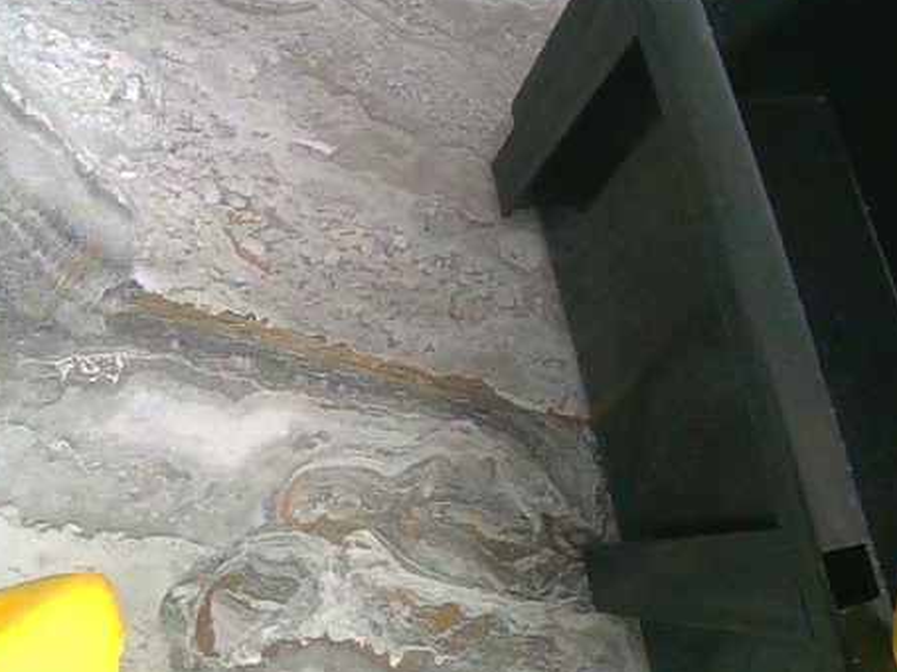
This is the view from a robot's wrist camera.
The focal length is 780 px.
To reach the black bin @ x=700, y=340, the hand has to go right.
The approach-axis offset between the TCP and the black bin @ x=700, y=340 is 0.045 m.
